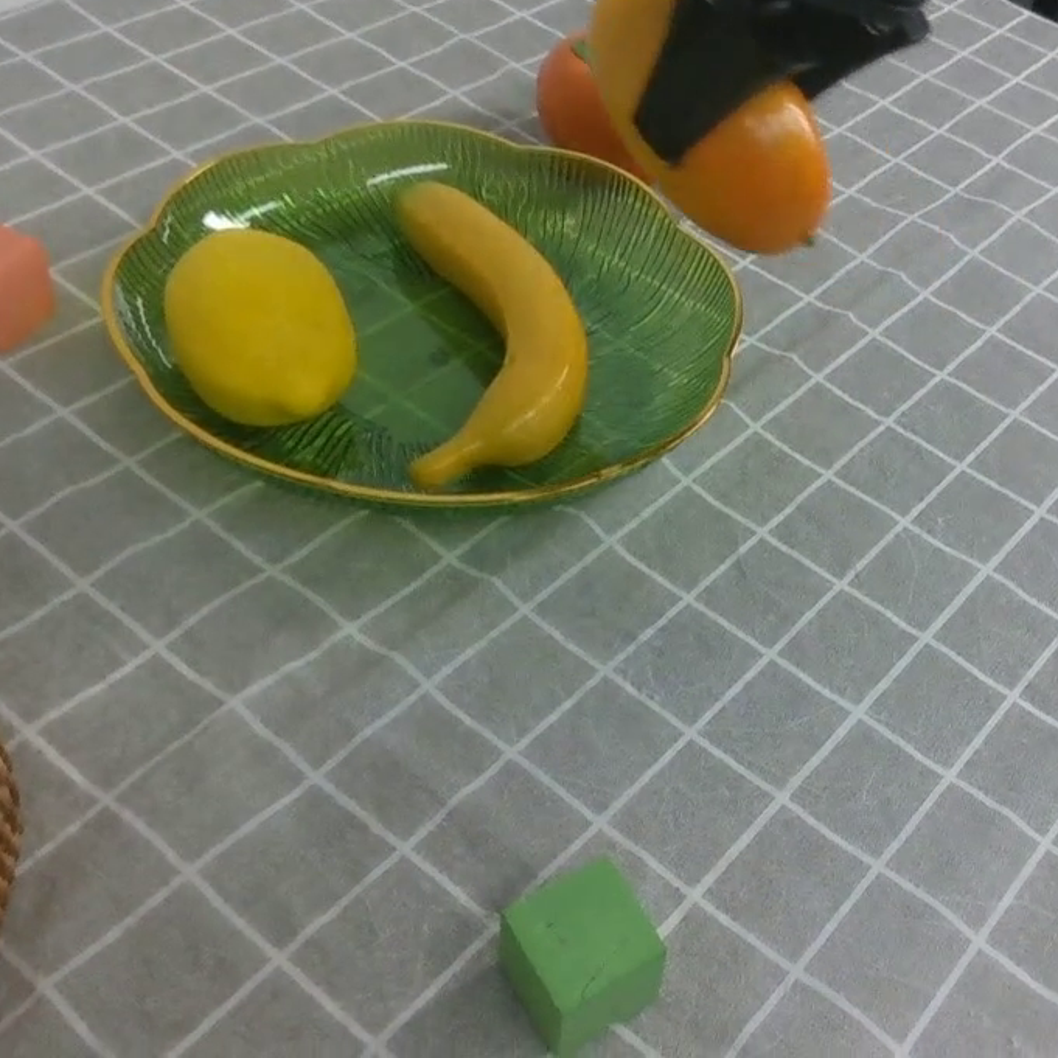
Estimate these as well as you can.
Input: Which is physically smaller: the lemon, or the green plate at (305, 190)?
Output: the lemon
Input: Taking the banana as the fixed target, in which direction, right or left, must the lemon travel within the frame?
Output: right
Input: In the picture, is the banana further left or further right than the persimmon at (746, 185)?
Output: left
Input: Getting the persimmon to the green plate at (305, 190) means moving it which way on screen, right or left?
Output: left
